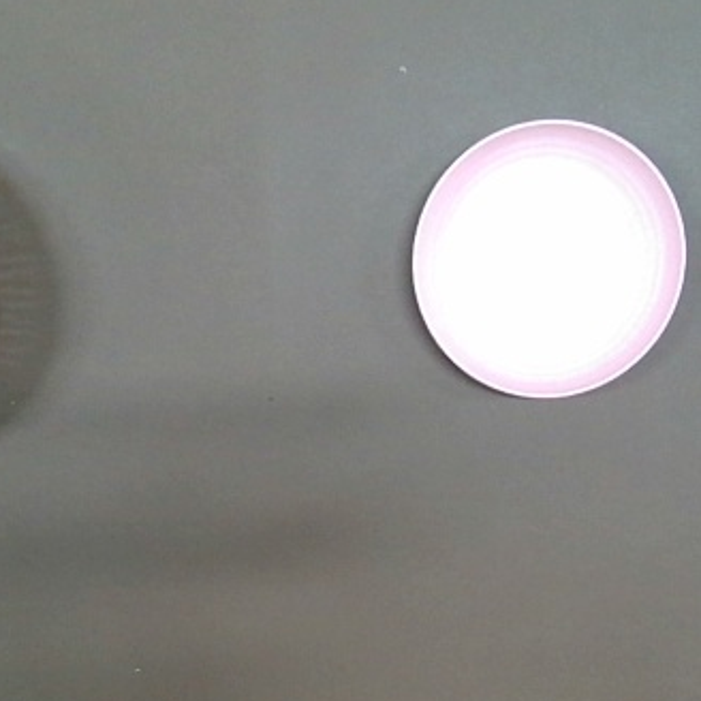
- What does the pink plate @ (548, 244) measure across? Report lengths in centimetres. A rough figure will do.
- The pink plate @ (548, 244) has a width of 20 cm.
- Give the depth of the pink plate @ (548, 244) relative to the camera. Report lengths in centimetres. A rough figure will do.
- The depth of the pink plate @ (548, 244) is 61 cm.
